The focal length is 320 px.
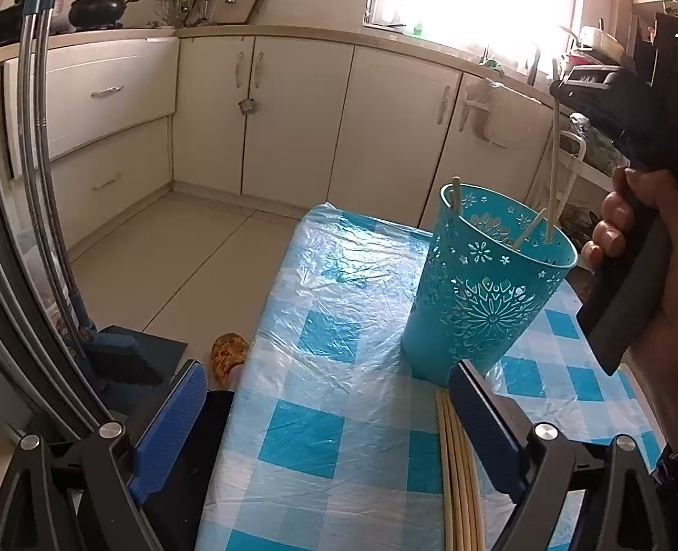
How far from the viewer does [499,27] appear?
1120 millimetres

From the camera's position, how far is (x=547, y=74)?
1.17m

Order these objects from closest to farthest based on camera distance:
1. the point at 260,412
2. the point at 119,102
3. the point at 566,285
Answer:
the point at 260,412, the point at 566,285, the point at 119,102

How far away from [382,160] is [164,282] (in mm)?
851

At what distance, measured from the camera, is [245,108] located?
41.58 inches

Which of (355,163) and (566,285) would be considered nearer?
(566,285)

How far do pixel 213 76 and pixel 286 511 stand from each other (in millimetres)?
1323

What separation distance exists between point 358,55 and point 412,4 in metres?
0.73

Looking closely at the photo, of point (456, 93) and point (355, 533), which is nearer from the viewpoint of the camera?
point (355, 533)

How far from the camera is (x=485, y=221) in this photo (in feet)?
0.98

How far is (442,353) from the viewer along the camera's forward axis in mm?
264

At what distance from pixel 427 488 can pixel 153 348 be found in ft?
2.43

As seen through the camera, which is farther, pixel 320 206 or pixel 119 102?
pixel 119 102

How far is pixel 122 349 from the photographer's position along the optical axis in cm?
44.9

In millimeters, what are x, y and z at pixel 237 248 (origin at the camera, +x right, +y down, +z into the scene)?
(-365, -98, 1122)

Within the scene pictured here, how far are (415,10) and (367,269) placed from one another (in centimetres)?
155.7

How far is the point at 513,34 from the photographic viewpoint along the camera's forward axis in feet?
3.66

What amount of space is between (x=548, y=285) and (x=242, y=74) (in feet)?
3.96

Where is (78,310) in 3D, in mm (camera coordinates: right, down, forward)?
(-440, 61, 415)

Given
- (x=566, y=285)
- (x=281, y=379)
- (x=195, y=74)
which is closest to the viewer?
(x=281, y=379)

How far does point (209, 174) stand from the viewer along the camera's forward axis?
4.179ft

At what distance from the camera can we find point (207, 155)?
1219mm

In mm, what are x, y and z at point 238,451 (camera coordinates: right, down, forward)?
(-70, 126, 198)
